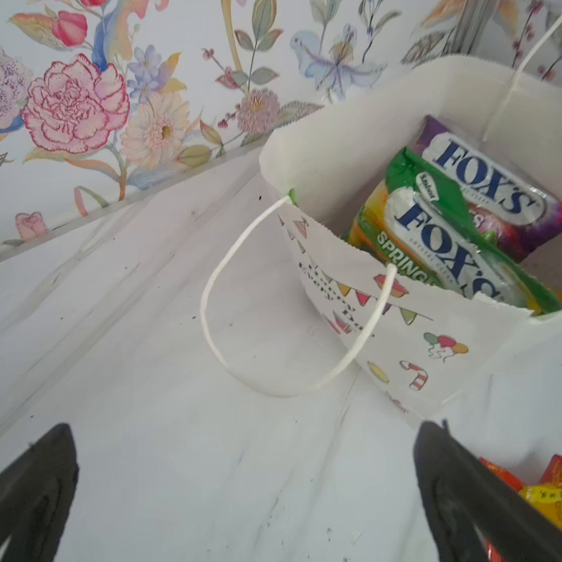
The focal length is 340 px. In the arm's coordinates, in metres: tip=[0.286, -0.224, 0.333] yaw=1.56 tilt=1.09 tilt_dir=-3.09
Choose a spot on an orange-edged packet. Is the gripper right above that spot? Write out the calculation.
Orange-edged packet: pixel (555, 496)
Where the gripper would land: (283, 492)
Offset right in the image ≈ 0.236 m
Offset up in the image ≈ -0.006 m
Image right, in the arm's axes = (cos(yaw), sin(yaw)) = (cos(1.56), sin(1.56)) = (0.011, 1.000)
Image up, in the arm's axes = (-sin(yaw), cos(yaw)) = (-1.000, 0.011)
Move = offset right · image right + offset up · image up = 0.236 · (0.011, 1.000) + (-0.006) · (-1.000, 0.011) = (0.009, 0.236) m
New position = tip + move = (0.286, -0.224) + (0.009, 0.236) = (0.295, 0.012) m
Length of the move = √(0.009² + 0.236²) = 0.236 m
Lined up (within 0.02 m)? 0.236 ≥ 0.02, so no
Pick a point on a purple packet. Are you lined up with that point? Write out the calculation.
Purple packet: pixel (518, 216)
Where the gripper would land: (283, 492)
Offset right in the image ≈ 0.185 m
Offset up in the image ≈ 0.147 m
Image right, in the arm's axes = (cos(yaw), sin(yaw)) = (cos(1.56), sin(1.56)) = (0.011, 1.000)
Image up, in the arm's axes = (-sin(yaw), cos(yaw)) = (-1.000, 0.011)
Move = offset right · image right + offset up · image up = 0.185 · (0.011, 1.000) + 0.147 · (-1.000, 0.011) = (-0.145, 0.187) m
New position = tip + move = (0.286, -0.224) + (-0.145, 0.187) = (0.141, -0.037) m
Length of the move = √((-0.145)² + 0.187²) = 0.237 m
Lined up (within 0.02 m)? 0.237 ≥ 0.02, so no
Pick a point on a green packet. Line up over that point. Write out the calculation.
Green packet: pixel (412, 225)
Where the gripper would land: (283, 492)
Offset right in the image ≈ 0.103 m
Offset up in the image ≈ 0.132 m
Image right, in the arm's axes = (cos(yaw), sin(yaw)) = (cos(1.56), sin(1.56)) = (0.011, 1.000)
Image up, in the arm's axes = (-sin(yaw), cos(yaw)) = (-1.000, 0.011)
Move = offset right · image right + offset up · image up = 0.103 · (0.011, 1.000) + 0.132 · (-1.000, 0.011) = (-0.131, 0.104) m
New position = tip + move = (0.286, -0.224) + (-0.131, 0.104) = (0.155, -0.120) m
Length of the move = √((-0.131)² + 0.104²) = 0.167 m
Already lined up (within 0.02 m)? 0.167 ≥ 0.02, so no
